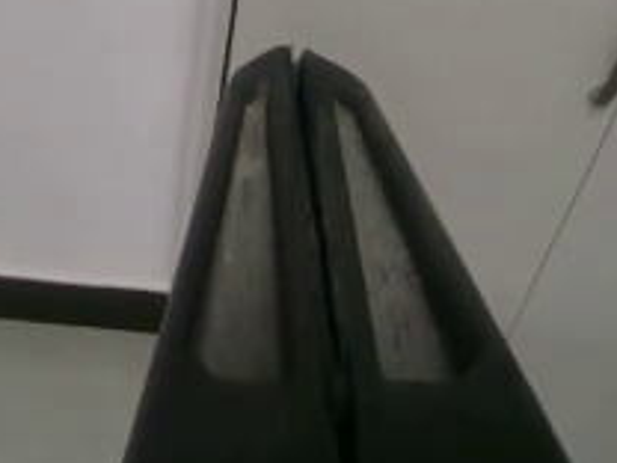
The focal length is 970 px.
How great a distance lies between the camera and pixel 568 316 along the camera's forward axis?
636 mm

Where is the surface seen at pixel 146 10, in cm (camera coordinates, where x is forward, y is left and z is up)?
(71.6, 12.4, 16.8)

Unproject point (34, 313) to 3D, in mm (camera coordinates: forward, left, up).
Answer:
(946, 271, -79)

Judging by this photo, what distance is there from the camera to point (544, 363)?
0.670 metres

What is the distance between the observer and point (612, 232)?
1.907 ft

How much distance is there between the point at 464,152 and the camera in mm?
524

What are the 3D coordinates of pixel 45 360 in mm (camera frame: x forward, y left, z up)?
(931, 254, -123)

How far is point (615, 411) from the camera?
28.15 inches

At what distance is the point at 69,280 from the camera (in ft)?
3.033

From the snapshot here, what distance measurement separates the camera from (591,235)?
1.911 feet

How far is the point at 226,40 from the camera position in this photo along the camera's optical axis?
0.452 metres

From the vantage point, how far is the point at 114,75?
75.8 cm
